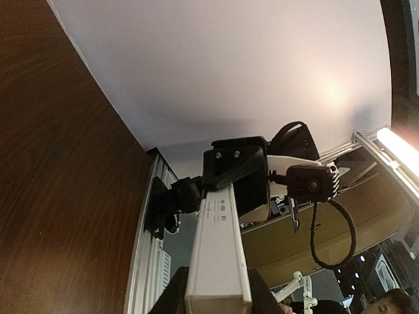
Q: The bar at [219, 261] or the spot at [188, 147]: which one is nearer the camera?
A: Should be the bar at [219, 261].
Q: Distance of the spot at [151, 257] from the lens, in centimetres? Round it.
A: The spot at [151, 257] sits about 47 centimetres away.
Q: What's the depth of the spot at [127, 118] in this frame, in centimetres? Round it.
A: Roughly 65 centimetres from the viewpoint.
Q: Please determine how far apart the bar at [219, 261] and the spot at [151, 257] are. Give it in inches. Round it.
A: About 18 inches apart.
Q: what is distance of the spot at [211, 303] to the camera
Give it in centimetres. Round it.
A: I'd estimate 7 centimetres.
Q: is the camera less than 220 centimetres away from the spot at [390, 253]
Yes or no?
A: No
